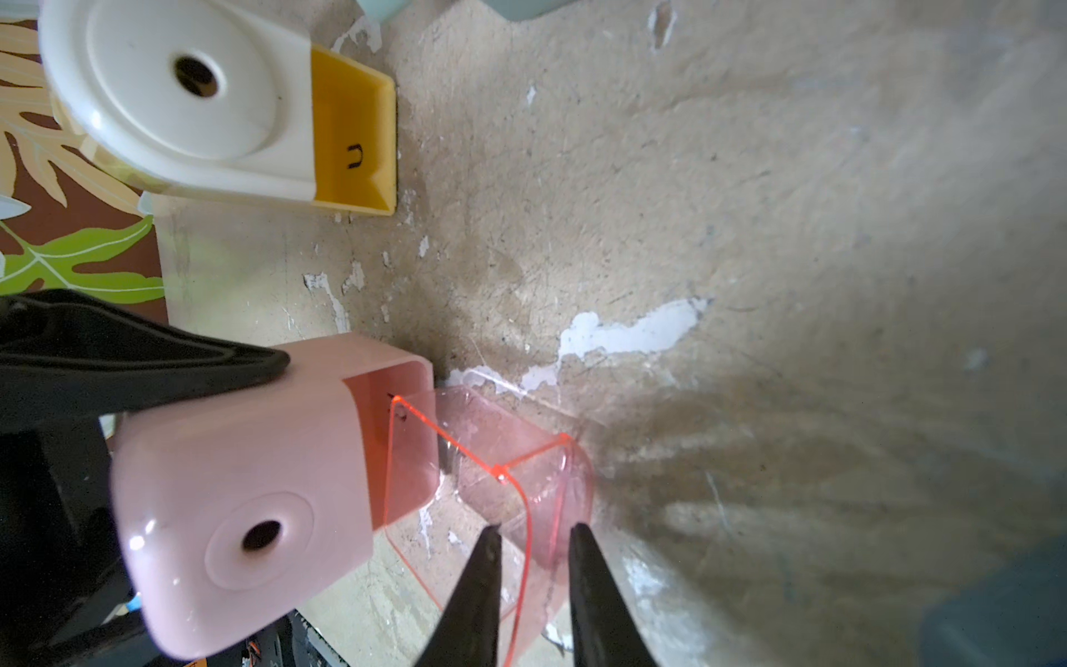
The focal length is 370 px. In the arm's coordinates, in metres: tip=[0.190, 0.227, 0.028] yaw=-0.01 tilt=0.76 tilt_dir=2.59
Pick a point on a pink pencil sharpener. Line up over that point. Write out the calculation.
Pink pencil sharpener: at (242, 508)
Going straight down, the gripper lands at: (537, 542)
Error right in the picture ≈ -0.045 m
Error up in the picture ≈ 0.014 m
Picture right, in the arm's axes = (cos(yaw), sin(yaw)) = (cos(-0.01), sin(-0.01)) = (1.000, -0.010)
Picture up, in the arm's axes = (-sin(yaw), cos(yaw)) = (0.010, 1.000)
Move = error right × picture right + error up × picture up = -0.045 × (1.000, -0.010) + 0.014 × (0.010, 1.000) = (-0.045, 0.014) m
Goal = tip + move = (0.190, 0.227) + (-0.045, 0.014) = (0.145, 0.241) m
Distance to move = √((-0.045)² + 0.014²) = 0.047 m
Already lined up (within 0.02 m)? 0.047 ≥ 0.02, so no
